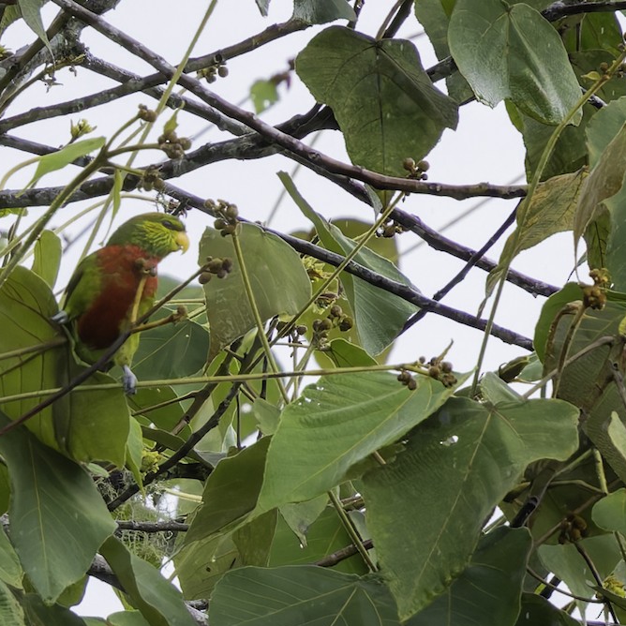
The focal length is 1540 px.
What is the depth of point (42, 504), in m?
1.10
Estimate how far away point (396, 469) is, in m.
1.12
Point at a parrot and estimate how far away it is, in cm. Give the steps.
Location: (120, 287)
Edge pixels: (83, 359), (157, 213)
Apparent size = sqrt((157 - 83)^2 + (359 - 213)^2) = 164 px
Physical size ≈ 12.7 cm
Depth = focal length * physical size / apparent size = 1540 * 12.7 / 164 = 119.3 cm
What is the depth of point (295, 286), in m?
1.36
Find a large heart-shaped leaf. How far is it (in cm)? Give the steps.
Location: (454, 487)
Edge pixels: (382, 564), (536, 399)
Apparent size = sqrt((536 - 382)^2 + (564 - 399)^2) = 226 px
Physical size ≈ 16.0 cm
Depth = focal length * physical size / apparent size = 1540 * 16.0 / 226 = 109.0 cm
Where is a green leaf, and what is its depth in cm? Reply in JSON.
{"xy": [14, 374], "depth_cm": 116.2}
